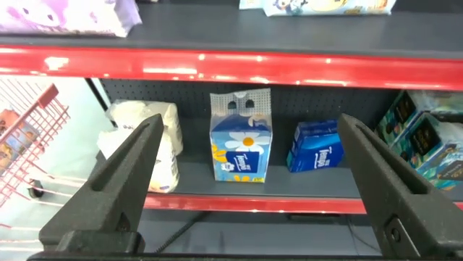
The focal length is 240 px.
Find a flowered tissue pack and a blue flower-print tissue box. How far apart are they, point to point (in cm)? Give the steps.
Flowered tissue pack: at (106, 17), depth ≈ 30.7 cm
Blue flower-print tissue box: at (241, 108), depth ≈ 51.8 cm
Gap in the image plane ≈ 20.8 cm
Depth gap = 51.8 - 30.7 = 21.1 cm
Distance = √(gap in the image plane² + depth gap²) = √(20.8² + 21.1²) = 29.6 cm
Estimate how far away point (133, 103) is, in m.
0.628
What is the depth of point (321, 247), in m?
0.895
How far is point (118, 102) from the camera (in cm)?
61.6
